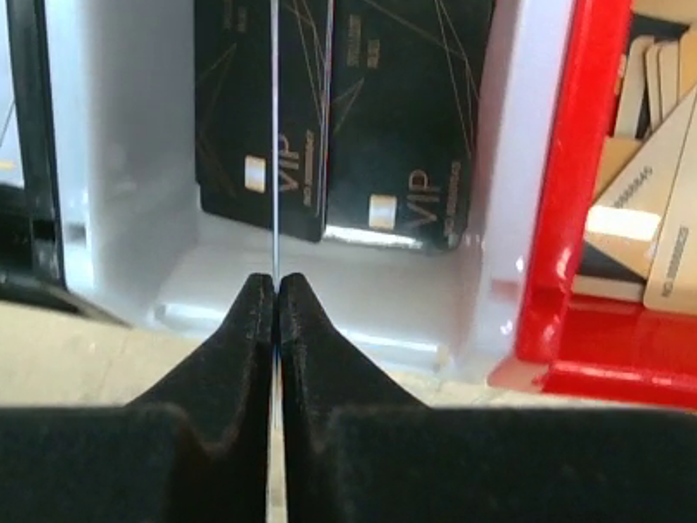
Measured in 3D, the distance from the red bin at (594, 135) to the spot at pixel (544, 309) is 0.042 metres.
In terms of distance to the camera, between the white bin at (133, 54) and the red bin at (594, 135) the larger belongs to the white bin.
The camera sees the thin credit card at (275, 138) at a depth of 0.213 metres.
The distance from the camera to the spot at pixel (395, 14) is 0.199 metres.
The distance from the camera to the black bin at (28, 54) is 0.158 metres.
The spot at pixel (47, 337) sits 0.290 metres from the camera.
Looking through the camera, the spot at pixel (544, 309) is about 0.164 metres away.
The distance between the lens and the spot at pixel (566, 126) is 0.146 metres.
